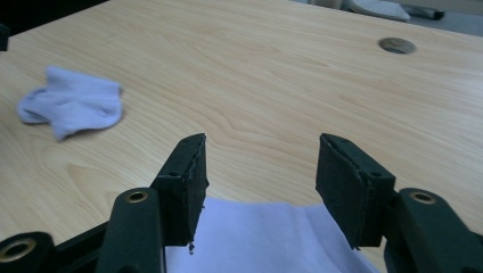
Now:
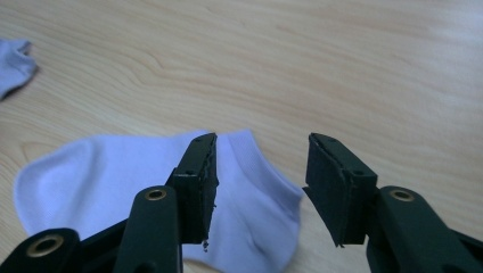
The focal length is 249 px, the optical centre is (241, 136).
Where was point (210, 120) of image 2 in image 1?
[284, 188]
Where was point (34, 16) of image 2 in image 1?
[115, 67]
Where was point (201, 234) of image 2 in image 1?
on the gripper
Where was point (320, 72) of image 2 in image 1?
[389, 147]
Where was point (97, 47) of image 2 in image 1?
[171, 101]
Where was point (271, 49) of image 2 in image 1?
[337, 119]
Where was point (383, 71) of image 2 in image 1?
[454, 152]
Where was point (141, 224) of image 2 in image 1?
on the gripper
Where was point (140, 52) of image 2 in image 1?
[212, 111]
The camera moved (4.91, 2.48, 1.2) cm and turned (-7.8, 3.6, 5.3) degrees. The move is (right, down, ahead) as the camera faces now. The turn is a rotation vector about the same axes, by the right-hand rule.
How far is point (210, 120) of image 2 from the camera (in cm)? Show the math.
Match in image 1: (284, 188)
Lens distortion: small
With the camera's turn undone = (284, 188) rotated by (7.8, -3.6, -5.3) degrees = (270, 150)
Shift in x = 270 - 210 = 60 px
Pixels from centre = 270 - 241 = 29 px
Depth = (focal length * move right - pixels from centre * move ahead) / shift = (249 * 4.91 - 29 * 1.2) / 60 = (1222.59 - 34.8) / 60 = 1187.79 / 60 = 19.8 cm
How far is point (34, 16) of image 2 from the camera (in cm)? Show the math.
Match in image 1: (115, 67)
Lens distortion: small
With the camera's turn undone = (115, 67) rotated by (7.8, -3.6, -5.3) degrees = (80, 40)
Shift in x = 80 - 34 = 46 px
Pixels from centre = 80 - 241 = -161 px
Depth = (focal length * move right - pixels from centre * move ahead) / shift = (249 * 4.91 - (-161) * 1.2) / 46 = (1222.59 - (-193.2)) / 46 = 1415.79 / 46 = 30.8 cm
